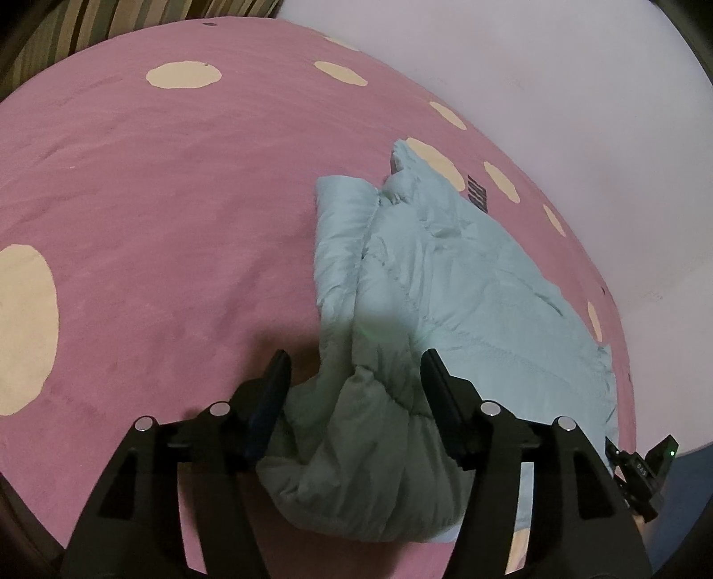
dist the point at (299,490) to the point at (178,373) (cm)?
7.2 centimetres.
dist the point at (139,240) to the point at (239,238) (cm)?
6.3 centimetres.
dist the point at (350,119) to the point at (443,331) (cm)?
27.7 centimetres.
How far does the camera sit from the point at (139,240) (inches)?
4.5 inches.
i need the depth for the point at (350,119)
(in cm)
29.3 centimetres.
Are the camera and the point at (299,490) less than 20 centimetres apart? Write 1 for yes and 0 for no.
1
